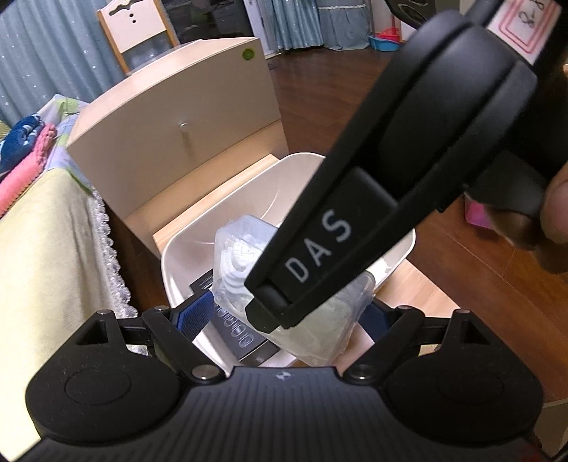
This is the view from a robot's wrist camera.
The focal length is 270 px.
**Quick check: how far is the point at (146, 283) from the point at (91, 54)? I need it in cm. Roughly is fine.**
143 centimetres

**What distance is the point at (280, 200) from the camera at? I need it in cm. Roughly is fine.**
43 centimetres

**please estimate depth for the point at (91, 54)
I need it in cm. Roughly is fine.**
98 centimetres

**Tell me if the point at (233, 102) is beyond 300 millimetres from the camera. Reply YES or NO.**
YES

